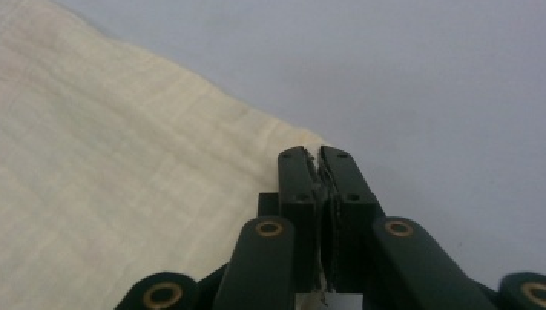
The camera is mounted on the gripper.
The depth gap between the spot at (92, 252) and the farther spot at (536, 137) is 2 centimetres.
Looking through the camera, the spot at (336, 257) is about 8 centimetres away.
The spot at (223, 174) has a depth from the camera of 11 centimetres.
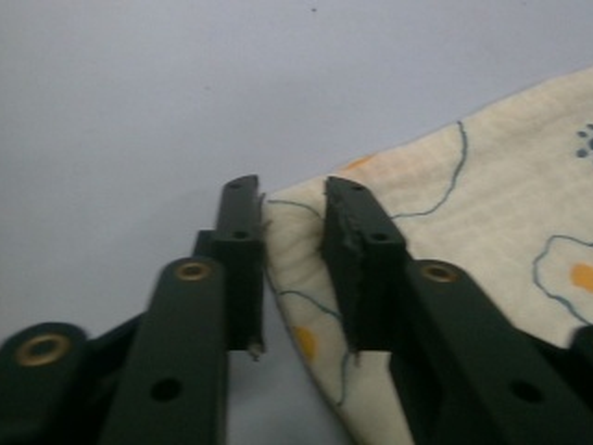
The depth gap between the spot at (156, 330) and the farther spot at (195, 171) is 6 centimetres.
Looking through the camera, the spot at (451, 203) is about 12 centimetres away.
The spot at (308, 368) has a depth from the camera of 10 centimetres.
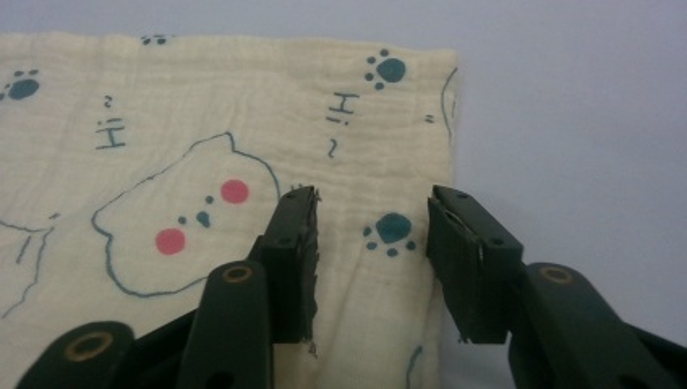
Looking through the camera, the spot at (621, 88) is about 13 centimetres away.
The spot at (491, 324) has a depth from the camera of 7 centimetres.
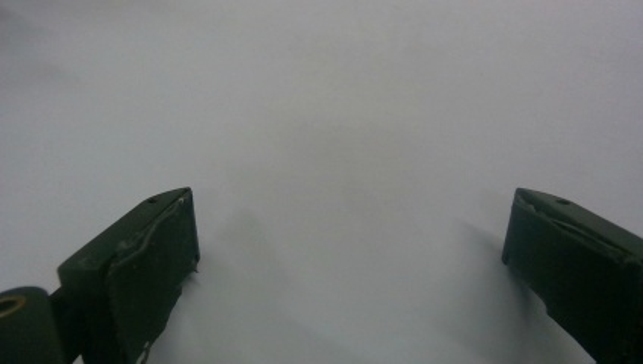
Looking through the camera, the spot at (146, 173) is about 13 centimetres away.
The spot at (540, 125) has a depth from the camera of 14 centimetres.
